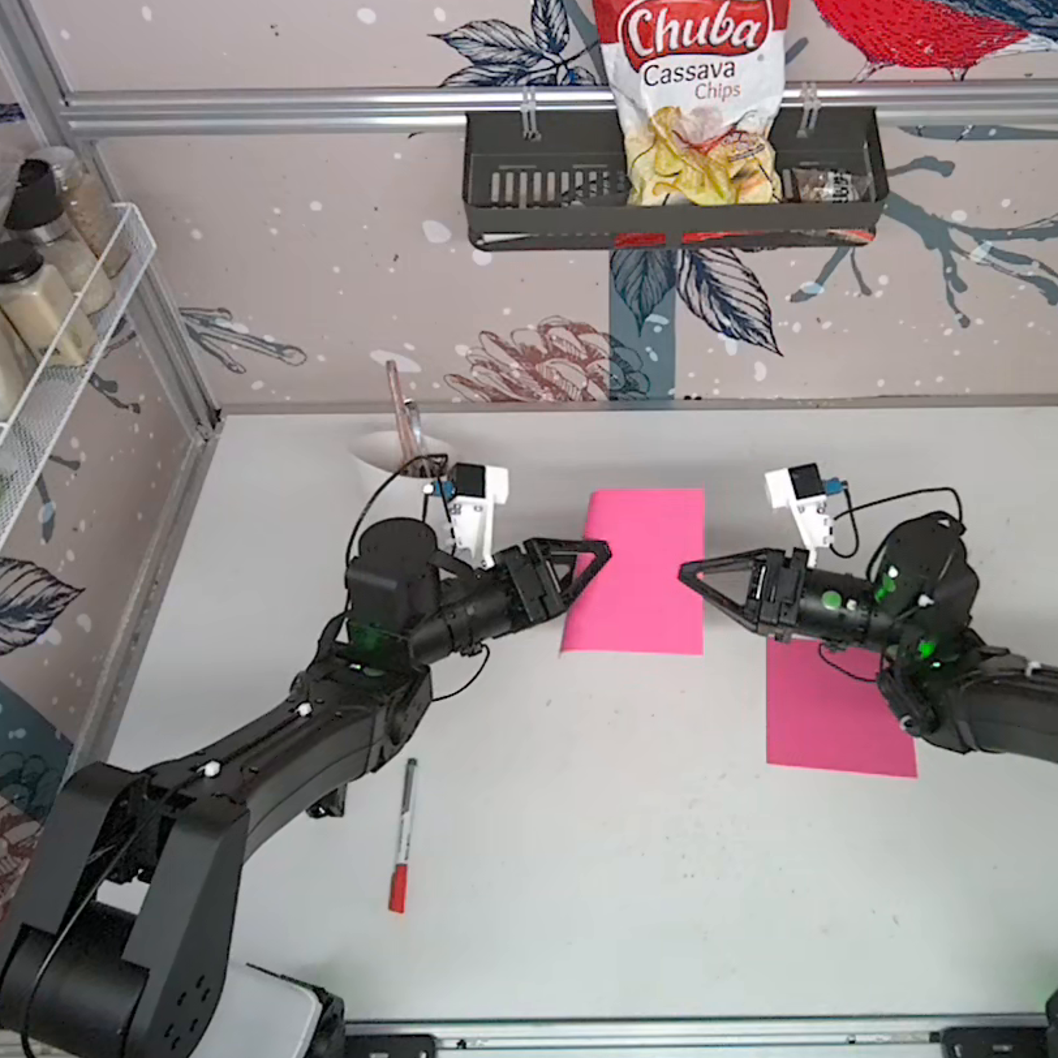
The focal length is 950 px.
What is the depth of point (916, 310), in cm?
119.9
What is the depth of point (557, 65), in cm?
96.1
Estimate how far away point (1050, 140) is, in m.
1.02
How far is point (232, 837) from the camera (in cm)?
45.6
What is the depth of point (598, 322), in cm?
120.5
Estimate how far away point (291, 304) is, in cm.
115.0
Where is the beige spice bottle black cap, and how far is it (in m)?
(37, 302), 0.773 m
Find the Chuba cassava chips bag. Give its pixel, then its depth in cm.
(692, 31), 81.3 cm
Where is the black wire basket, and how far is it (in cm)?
(528, 172), 96.4 cm
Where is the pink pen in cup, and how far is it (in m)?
(405, 414), 1.055 m
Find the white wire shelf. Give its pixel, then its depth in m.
(37, 261), 0.773 m
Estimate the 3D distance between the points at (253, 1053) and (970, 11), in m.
1.04
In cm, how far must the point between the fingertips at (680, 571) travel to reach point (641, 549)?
3.9
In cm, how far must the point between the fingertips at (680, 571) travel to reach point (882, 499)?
17.7
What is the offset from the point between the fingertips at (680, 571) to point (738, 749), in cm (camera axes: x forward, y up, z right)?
12.6, -18.7, 6.6
